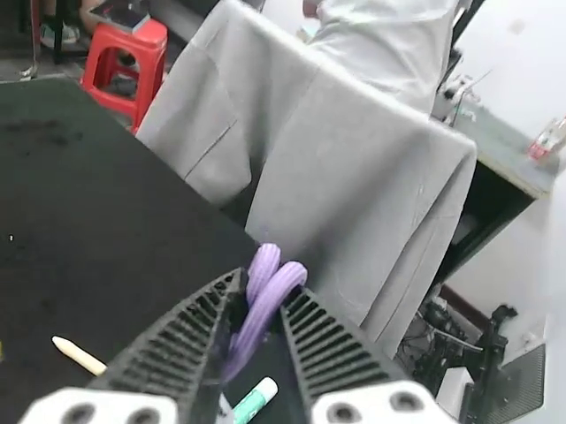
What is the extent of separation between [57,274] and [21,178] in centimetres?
16.3

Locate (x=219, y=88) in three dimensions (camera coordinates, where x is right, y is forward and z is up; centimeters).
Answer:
(-10.5, 73.5, 21.9)

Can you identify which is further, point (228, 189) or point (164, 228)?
point (228, 189)

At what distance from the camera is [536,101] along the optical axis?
1.876 m

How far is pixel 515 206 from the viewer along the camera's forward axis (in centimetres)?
177.9

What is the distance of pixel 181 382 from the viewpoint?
0.280ft

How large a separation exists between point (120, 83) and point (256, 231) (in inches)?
55.17

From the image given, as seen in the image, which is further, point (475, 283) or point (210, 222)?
point (475, 283)

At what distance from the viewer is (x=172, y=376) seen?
8.7 cm

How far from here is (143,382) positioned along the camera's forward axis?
85 millimetres

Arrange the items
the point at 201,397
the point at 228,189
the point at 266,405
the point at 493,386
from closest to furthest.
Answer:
the point at 201,397, the point at 266,405, the point at 228,189, the point at 493,386

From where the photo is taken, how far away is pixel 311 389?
0.274ft

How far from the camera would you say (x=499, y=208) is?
6.012 ft

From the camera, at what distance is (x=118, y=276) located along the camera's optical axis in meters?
0.476

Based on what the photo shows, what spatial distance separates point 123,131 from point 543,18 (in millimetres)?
1931

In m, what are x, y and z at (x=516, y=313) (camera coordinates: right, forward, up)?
(1.225, 2.053, -0.541)

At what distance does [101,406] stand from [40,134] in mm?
630

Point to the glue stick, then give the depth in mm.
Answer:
(252, 399), 427 mm
